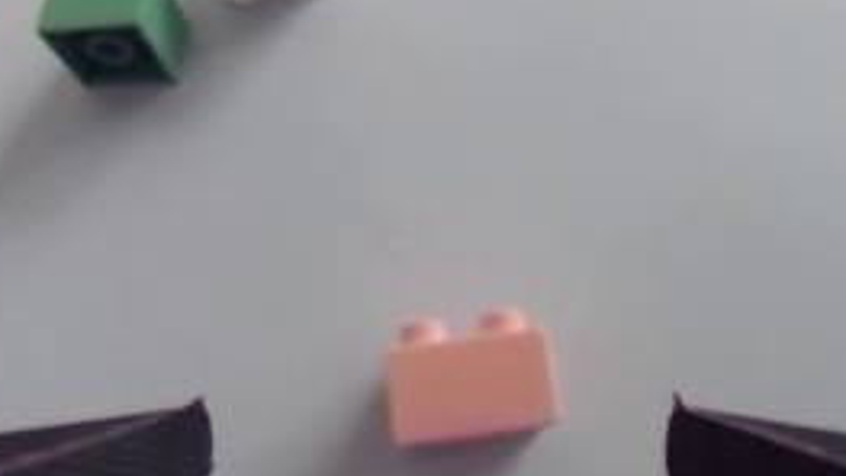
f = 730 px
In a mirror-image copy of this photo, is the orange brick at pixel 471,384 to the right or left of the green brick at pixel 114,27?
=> left
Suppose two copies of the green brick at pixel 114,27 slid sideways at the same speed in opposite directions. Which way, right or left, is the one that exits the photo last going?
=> right
